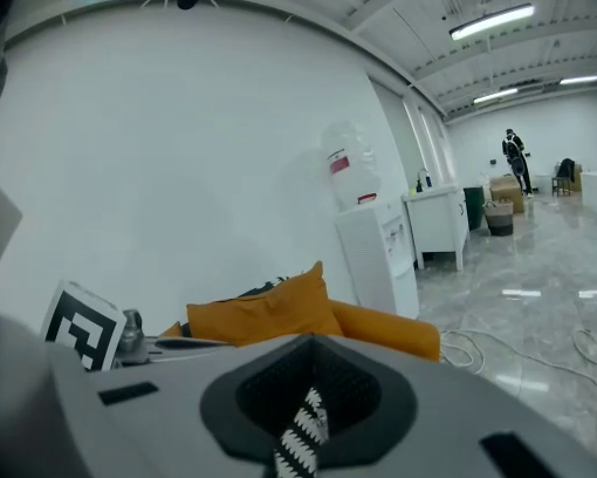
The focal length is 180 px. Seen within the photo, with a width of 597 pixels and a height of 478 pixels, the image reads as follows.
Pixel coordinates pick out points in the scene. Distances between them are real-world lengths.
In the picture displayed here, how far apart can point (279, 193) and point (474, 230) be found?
109.91 inches

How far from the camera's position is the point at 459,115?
285.6cm

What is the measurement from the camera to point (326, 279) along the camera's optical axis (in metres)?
0.967

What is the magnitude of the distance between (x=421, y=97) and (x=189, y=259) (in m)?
4.450

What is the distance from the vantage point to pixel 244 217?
78.7 centimetres

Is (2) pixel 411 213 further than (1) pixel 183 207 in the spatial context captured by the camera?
Yes

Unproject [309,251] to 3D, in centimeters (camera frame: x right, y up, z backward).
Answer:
(5.8, -6.5, -93.6)

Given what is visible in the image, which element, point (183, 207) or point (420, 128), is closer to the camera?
point (183, 207)

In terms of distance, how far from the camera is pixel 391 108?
2044 mm

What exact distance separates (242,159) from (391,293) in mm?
1007

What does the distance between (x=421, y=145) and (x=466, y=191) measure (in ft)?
3.836

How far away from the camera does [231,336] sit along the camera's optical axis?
1.648 ft

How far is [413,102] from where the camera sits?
91.24 inches

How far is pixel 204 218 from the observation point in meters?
0.703

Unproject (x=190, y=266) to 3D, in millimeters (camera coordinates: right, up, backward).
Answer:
(-436, -105, -659)

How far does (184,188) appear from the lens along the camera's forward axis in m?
0.670

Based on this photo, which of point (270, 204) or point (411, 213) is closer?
point (270, 204)

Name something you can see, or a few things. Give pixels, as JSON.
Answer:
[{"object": "blanket", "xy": [300, 443]}]
